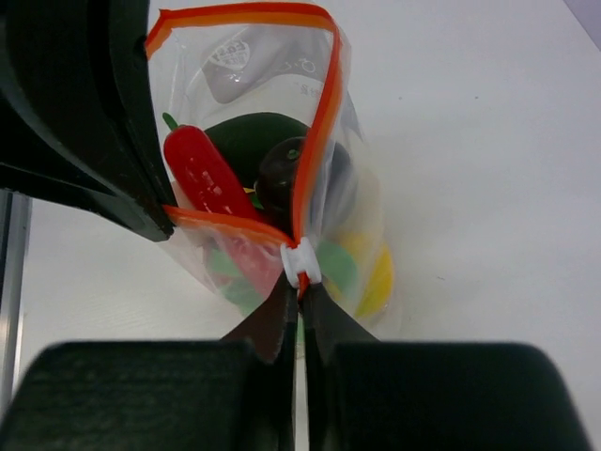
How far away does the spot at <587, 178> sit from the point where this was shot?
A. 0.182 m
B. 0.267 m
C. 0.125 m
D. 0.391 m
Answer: D
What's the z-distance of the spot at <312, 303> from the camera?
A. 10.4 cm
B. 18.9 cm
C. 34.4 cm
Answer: A
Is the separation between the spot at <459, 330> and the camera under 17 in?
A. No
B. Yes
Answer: B
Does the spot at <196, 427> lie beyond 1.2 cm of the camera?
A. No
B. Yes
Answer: B
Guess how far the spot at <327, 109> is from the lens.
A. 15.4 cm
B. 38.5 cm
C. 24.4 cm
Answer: A
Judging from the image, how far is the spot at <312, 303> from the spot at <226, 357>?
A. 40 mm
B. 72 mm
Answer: B
